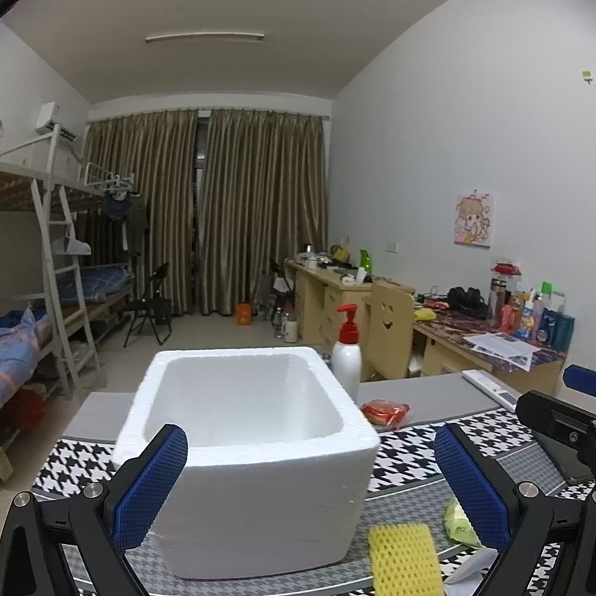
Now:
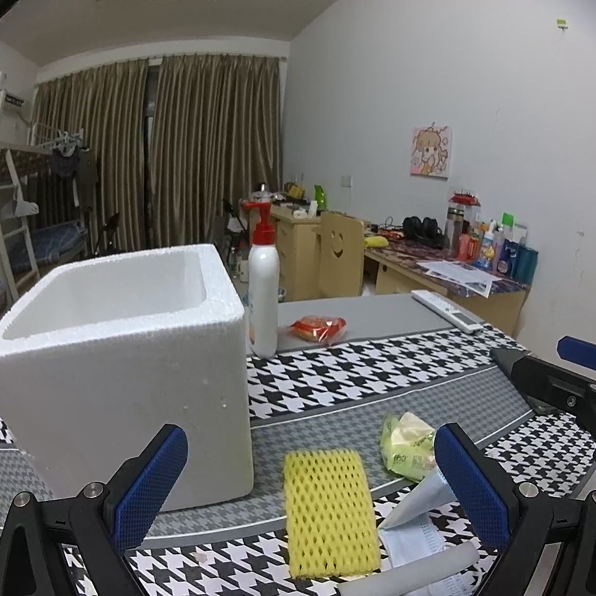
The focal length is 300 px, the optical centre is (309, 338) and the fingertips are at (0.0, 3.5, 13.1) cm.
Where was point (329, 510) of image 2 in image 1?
[408, 570]
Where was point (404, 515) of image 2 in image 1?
[463, 573]
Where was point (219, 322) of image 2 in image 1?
[364, 448]
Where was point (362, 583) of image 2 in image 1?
out of view
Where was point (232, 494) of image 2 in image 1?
[327, 561]
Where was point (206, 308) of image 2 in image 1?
[349, 434]
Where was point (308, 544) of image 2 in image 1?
out of view
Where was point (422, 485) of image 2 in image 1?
[479, 551]
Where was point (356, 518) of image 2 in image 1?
[428, 576]
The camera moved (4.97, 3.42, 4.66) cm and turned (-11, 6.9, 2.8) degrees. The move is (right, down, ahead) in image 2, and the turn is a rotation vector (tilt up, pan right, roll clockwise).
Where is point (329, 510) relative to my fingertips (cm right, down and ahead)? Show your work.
Match in image 1: (408, 570)
Lens distortion: too large to triangulate
Depth ≈ 17.0 cm
Right of the camera ≈ 1.3 cm
Down from the camera ≈ 11.0 cm
From the fingertips = (right, down, depth) − fingertips = (1.3, 11.0, 17.0) − (0.0, 3.5, 13.1) = (1.3, 7.5, 3.9) cm
Between the fingers? no
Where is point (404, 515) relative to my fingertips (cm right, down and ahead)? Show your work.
Match in image 1: (463, 573)
Lens distortion: too large to triangulate
Depth ≈ 14.9 cm
Right of the camera ≈ 5.6 cm
Down from the camera ≈ 10.5 cm
From the fingertips = (right, down, depth) − fingertips = (5.6, 10.5, 14.9) − (0.0, 3.5, 13.1) = (5.6, 7.0, 1.8) cm
Between the fingers? no
